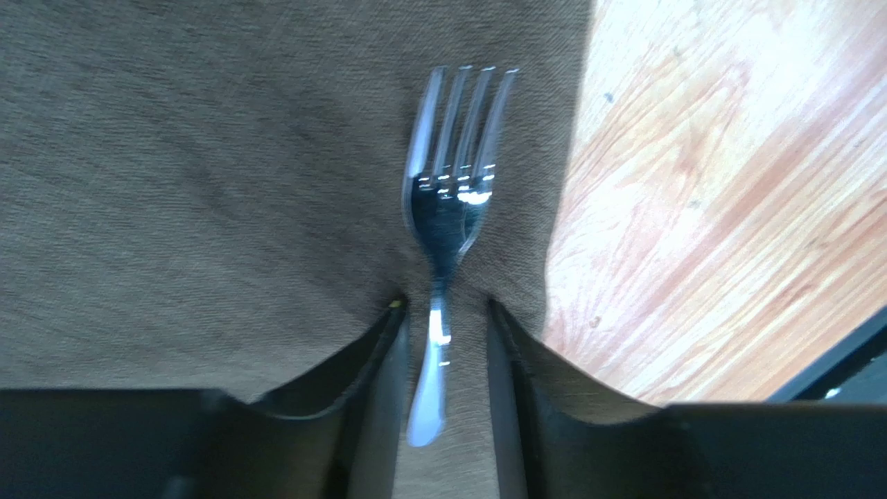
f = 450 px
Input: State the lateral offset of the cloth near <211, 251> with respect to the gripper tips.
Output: That's 6.6 cm left.
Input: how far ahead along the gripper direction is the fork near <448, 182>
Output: Roughly 1.5 cm ahead of the tips.
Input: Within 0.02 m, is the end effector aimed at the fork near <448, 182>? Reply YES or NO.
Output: NO
